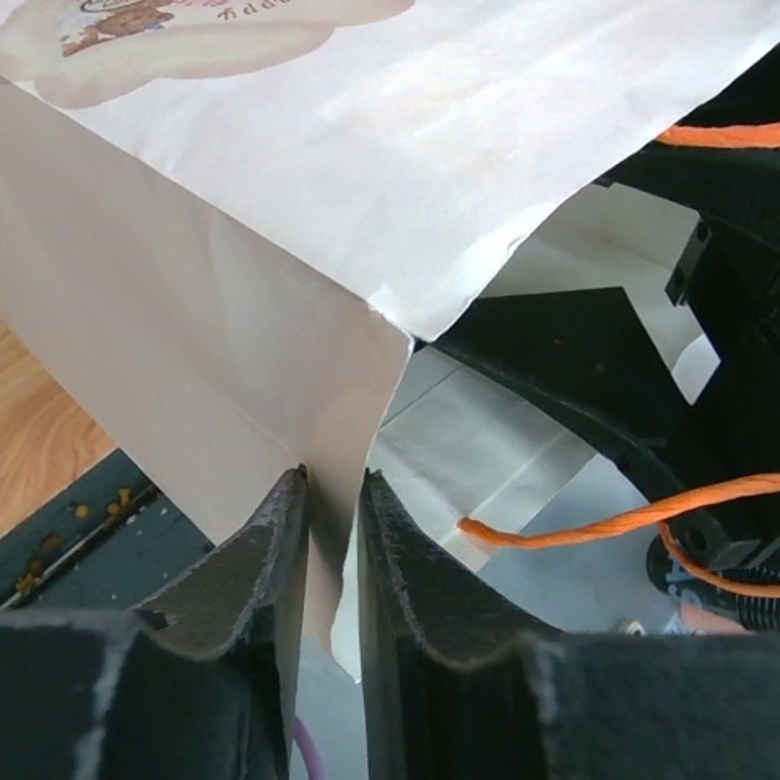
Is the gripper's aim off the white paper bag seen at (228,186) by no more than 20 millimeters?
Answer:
No.
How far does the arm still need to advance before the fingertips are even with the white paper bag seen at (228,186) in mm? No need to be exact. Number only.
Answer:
25
